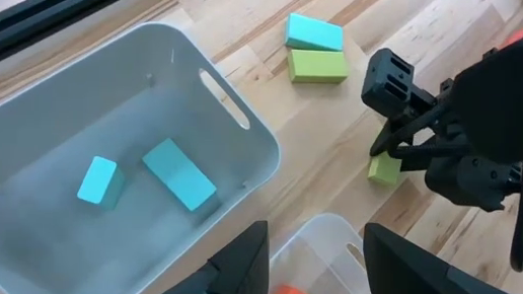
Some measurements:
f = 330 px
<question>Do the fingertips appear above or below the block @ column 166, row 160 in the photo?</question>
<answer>below</answer>
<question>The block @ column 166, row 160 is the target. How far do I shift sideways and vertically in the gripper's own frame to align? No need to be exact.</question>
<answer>left: 12 cm and down: 2 cm</answer>
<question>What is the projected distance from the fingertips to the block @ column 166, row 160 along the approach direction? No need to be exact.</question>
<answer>17 cm</answer>
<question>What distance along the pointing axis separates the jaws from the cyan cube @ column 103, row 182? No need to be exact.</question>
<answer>11 cm</answer>
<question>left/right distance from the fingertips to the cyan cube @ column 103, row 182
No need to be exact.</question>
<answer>left: 14 cm</answer>
